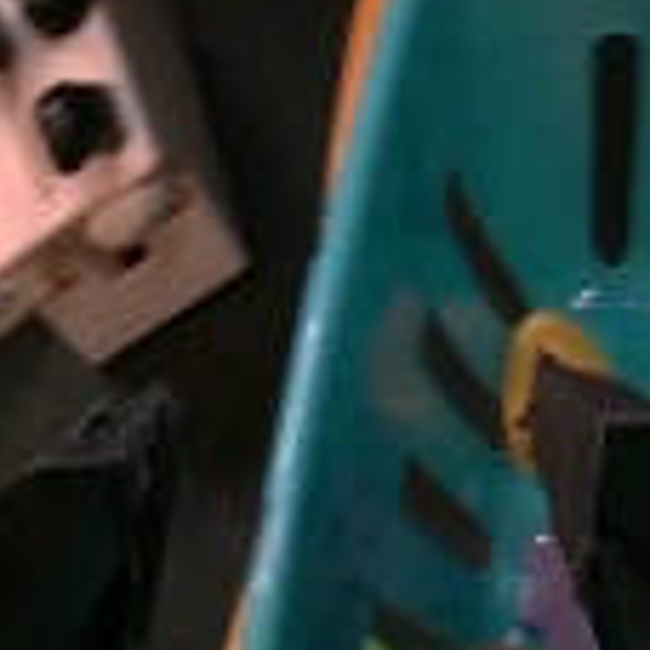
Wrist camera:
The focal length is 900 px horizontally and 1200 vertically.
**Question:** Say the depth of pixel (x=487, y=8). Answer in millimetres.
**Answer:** About 249 mm.

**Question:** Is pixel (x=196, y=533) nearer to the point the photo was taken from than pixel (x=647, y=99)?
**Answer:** Nope.

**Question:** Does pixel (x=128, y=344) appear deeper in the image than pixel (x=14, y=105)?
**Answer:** Yep.

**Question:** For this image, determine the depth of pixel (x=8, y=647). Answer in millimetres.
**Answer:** About 79 mm.

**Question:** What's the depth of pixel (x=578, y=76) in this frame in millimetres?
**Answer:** About 264 mm.

